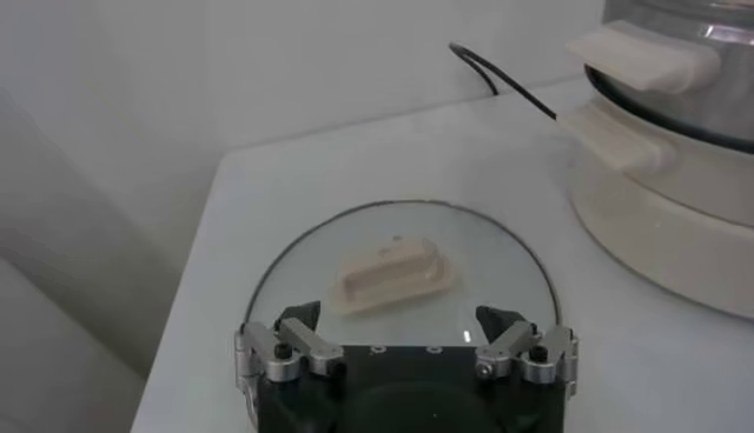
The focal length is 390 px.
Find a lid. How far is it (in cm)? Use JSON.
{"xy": [402, 264], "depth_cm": 31.3}
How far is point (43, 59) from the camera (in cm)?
49.1
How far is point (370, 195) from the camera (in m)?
0.47
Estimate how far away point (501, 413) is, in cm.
12.9
